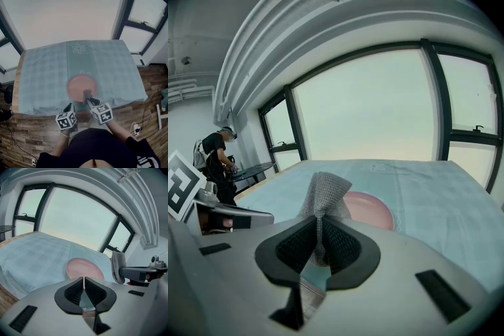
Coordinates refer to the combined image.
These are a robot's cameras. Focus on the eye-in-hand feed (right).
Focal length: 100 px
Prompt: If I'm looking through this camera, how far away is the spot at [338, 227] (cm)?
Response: 7.7 centimeters

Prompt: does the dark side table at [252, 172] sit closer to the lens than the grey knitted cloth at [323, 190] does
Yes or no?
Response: no

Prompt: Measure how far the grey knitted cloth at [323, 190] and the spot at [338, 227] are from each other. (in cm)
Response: 4.3 centimeters

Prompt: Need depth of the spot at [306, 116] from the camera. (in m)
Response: 1.232 meters

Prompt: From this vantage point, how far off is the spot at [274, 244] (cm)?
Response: 4.6 centimeters

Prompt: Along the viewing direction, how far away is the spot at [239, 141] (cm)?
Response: 170.7 centimeters

